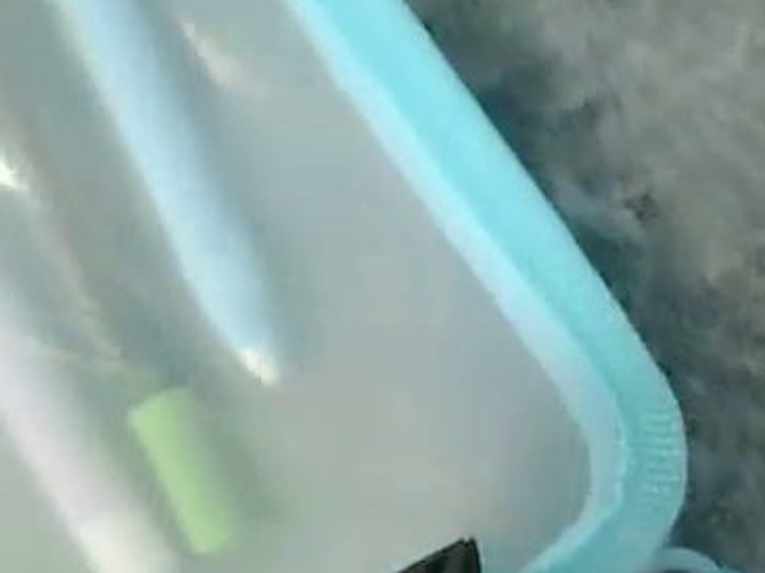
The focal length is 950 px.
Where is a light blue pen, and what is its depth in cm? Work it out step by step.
Pixel: (103, 15)
Endpoints: (135, 163), (200, 134)
Apparent size = √((200 − 135)² + (163 − 134)²) = 71 px
Physical size ≈ 1.6 cm
Depth = focal length × physical size ÷ apparent size = 950 × 1.6 ÷ 71 = 21.4 cm
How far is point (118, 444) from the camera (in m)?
0.212
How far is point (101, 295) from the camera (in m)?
0.208
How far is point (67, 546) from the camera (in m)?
0.219
